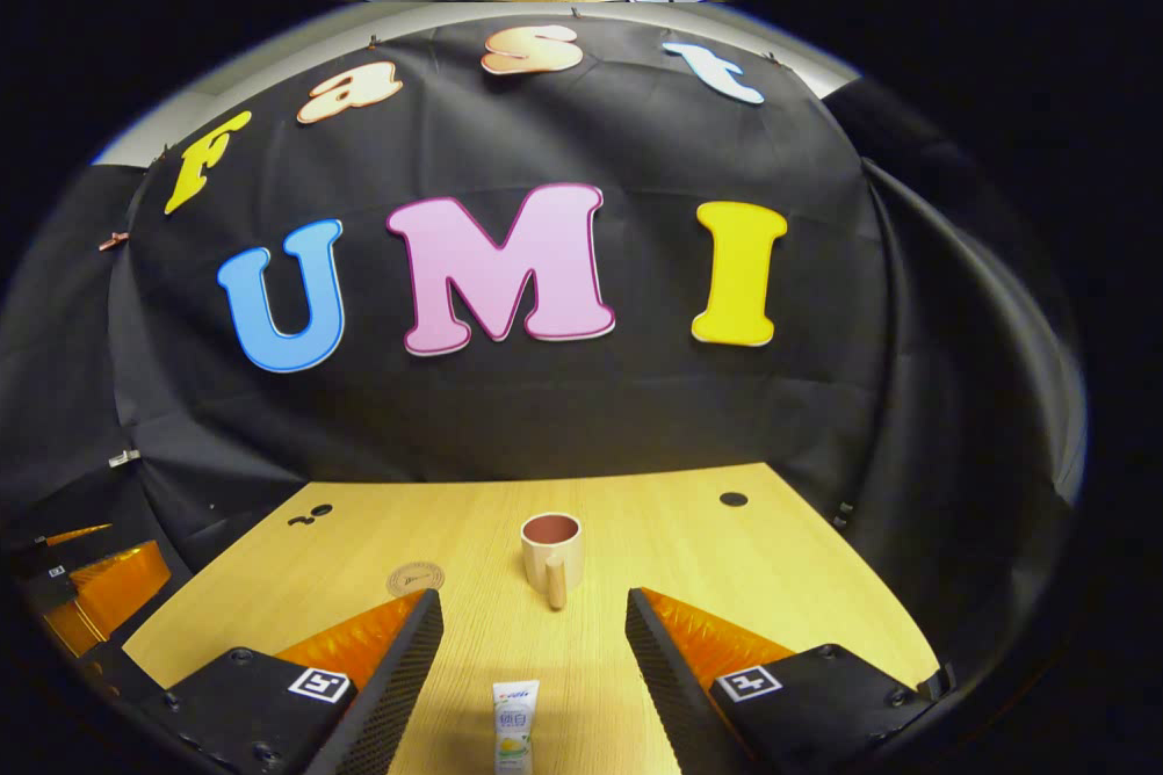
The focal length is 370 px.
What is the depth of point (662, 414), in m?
0.672
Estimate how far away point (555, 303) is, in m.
0.577
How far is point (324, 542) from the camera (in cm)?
60.8
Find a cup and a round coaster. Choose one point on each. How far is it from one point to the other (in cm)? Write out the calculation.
Cup: pixel (554, 529), depth ~ 49.9 cm
Round coaster: pixel (419, 576), depth ~ 51.3 cm
Difference in the image plane ~ 22.5 cm
Depth difference = 51.3 - 49.9 = 1.4 cm
Total distance = sqrt(difference in the image plane**2 + depth difference**2) = sqrt(22.5**2 + 1.4**2) = 22.5 cm
